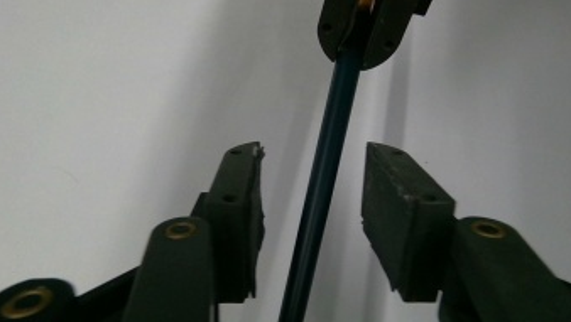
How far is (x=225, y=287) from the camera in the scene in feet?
0.265

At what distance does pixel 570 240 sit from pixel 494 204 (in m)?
0.029

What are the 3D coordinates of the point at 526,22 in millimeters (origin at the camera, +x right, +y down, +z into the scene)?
(119, -68, 181)

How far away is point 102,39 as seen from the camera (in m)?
0.196

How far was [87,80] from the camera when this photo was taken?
185 millimetres

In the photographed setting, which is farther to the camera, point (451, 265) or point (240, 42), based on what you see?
point (240, 42)

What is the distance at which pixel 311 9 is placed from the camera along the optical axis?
195 millimetres

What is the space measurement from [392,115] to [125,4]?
0.518 feet

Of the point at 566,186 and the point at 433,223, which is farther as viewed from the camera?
the point at 566,186

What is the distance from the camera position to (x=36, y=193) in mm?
160

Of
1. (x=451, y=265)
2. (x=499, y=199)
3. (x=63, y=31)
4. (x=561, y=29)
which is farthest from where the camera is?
(x=63, y=31)

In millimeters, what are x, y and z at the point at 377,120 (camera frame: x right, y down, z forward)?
(41, -18, 163)

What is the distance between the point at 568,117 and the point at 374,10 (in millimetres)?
111

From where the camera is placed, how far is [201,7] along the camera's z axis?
0.201 metres

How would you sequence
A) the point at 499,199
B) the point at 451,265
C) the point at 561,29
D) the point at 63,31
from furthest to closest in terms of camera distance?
the point at 63,31 → the point at 561,29 → the point at 499,199 → the point at 451,265

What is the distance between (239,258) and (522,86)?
156mm

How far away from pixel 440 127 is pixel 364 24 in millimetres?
70

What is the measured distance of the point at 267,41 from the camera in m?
0.188

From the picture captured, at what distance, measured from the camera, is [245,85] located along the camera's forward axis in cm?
17.7

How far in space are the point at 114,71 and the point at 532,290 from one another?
0.631ft

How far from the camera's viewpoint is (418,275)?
79 mm

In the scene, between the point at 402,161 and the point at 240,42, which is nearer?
the point at 402,161

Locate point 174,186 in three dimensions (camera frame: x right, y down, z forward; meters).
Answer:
(-0.047, 0.011, 0.157)
